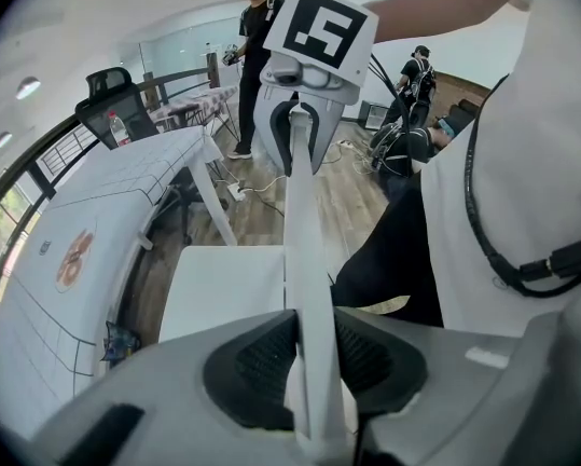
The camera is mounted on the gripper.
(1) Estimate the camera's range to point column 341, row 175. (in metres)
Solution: 1.626 m
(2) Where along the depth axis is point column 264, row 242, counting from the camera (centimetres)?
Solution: 113.0 cm
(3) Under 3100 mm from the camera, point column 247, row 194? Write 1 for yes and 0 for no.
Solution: 1
